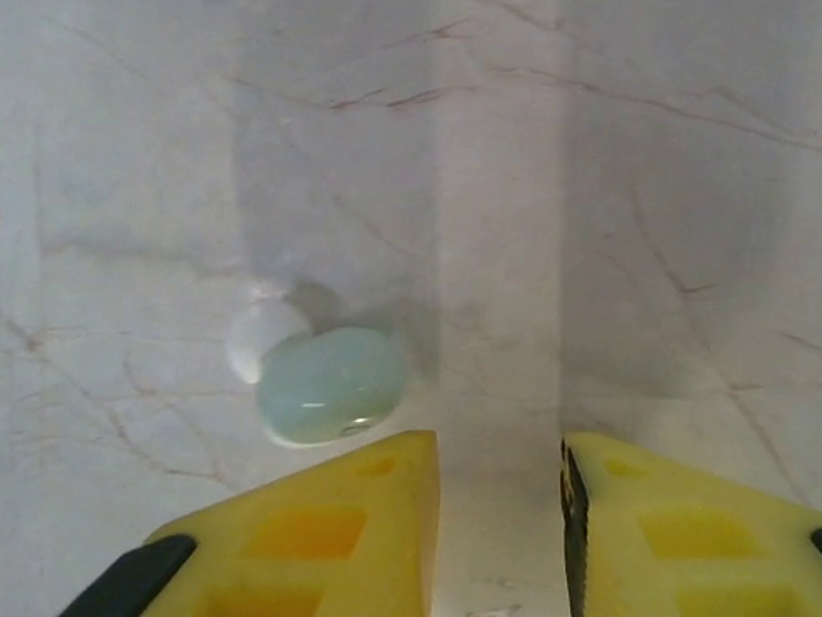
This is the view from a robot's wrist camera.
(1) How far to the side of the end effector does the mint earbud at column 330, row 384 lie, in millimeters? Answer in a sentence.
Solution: Relative to the jaws, the side-to-side position of the mint earbud at column 330, row 384 is 26 millimeters to the left.
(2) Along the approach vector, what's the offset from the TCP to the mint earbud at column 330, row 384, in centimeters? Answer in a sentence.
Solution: The forward offset of the mint earbud at column 330, row 384 from the gripper's fingertips along the gripper's axis is 1.1 centimeters.
